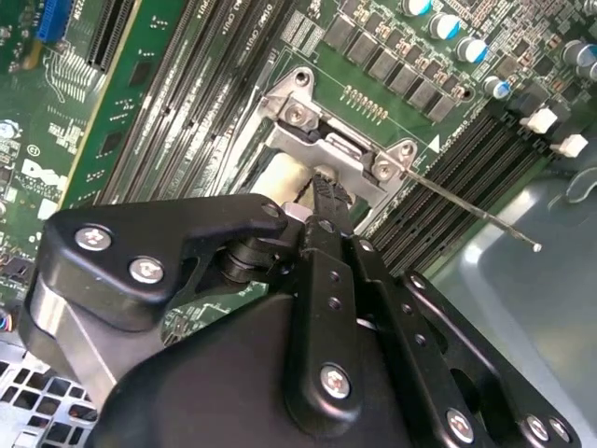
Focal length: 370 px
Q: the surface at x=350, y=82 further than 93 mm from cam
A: Yep.
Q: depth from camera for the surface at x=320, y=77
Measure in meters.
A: 0.147 m.
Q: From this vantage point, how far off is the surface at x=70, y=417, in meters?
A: 0.237 m.
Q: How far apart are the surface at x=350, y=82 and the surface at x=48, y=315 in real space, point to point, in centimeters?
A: 12.8 cm.
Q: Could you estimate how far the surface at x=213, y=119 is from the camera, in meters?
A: 0.153 m.
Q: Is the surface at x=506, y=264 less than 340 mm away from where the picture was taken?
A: Yep.
